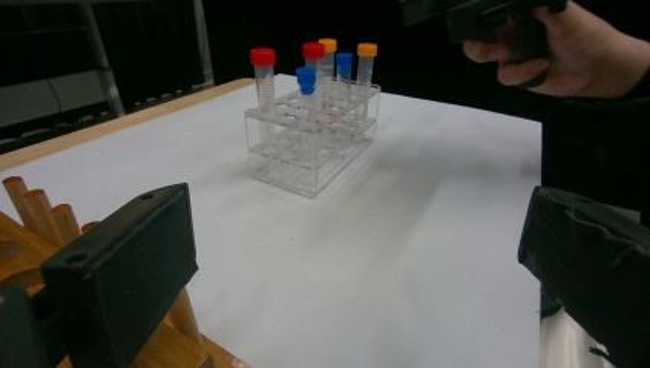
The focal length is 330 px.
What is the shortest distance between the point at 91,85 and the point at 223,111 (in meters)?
1.49

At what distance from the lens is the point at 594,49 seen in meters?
0.26

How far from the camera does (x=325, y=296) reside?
0.23 m

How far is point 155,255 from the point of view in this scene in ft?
0.22

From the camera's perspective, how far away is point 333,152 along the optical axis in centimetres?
35.2

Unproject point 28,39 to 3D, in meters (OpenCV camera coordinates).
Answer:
(-1.454, -0.714, 1.623)

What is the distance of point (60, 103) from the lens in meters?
1.52

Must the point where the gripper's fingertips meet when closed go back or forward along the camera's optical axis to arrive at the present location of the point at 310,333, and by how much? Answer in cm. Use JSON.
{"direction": "forward", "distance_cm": 8.9}

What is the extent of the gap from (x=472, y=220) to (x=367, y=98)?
0.17 metres

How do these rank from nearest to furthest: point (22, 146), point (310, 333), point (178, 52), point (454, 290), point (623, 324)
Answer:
point (623, 324) → point (310, 333) → point (454, 290) → point (22, 146) → point (178, 52)

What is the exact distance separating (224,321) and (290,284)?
1.93 inches

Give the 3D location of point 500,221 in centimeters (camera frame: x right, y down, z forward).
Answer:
(15.9, 3.3, 30.0)

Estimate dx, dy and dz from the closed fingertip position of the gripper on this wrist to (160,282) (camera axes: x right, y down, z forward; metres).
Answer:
(-0.044, 0.013, -0.044)

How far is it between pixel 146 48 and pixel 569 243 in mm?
2605

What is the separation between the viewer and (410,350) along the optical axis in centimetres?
19.4

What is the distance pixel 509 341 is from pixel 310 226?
16.4 cm

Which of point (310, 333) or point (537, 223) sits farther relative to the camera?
point (310, 333)

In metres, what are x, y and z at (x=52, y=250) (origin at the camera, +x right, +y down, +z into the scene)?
(-0.113, 0.027, 0.137)

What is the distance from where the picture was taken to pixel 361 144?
42.5 cm

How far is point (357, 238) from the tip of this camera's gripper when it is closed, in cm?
16.7

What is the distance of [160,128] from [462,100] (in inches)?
29.48

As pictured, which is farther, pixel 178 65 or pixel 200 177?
pixel 178 65

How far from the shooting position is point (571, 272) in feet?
0.24

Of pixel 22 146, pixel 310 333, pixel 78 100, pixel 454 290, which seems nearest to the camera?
pixel 310 333

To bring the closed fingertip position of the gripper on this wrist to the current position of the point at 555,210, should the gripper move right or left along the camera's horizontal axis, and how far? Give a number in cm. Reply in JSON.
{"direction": "right", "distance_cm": 4.4}

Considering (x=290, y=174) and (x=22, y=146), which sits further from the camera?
(x=22, y=146)

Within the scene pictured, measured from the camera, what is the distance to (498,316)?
21.5 centimetres
